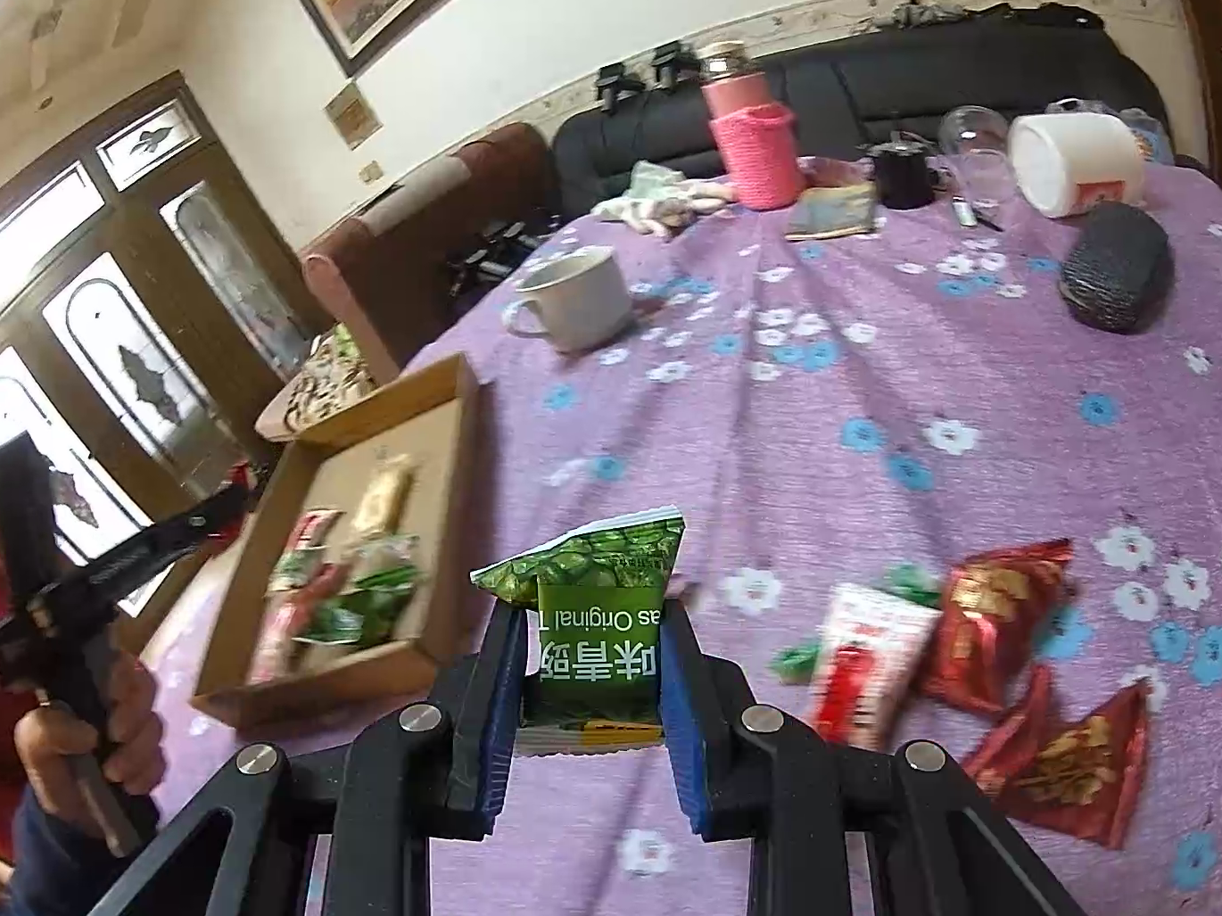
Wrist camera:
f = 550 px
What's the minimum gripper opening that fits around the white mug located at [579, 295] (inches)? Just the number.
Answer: 3.9
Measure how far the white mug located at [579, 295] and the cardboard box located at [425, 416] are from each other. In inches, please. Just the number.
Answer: 7.3
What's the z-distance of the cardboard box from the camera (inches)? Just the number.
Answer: 19.2
